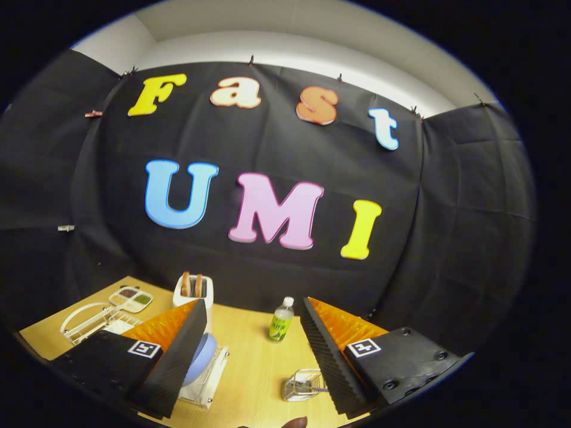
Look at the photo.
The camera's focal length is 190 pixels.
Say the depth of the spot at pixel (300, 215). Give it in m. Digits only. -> 0.773
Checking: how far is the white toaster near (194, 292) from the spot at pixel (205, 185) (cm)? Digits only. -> 45.0
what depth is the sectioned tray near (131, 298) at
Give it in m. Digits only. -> 0.488
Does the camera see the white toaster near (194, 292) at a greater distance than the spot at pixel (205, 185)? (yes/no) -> No
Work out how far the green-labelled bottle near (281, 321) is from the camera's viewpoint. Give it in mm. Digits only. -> 489
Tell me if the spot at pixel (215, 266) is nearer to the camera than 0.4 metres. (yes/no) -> No
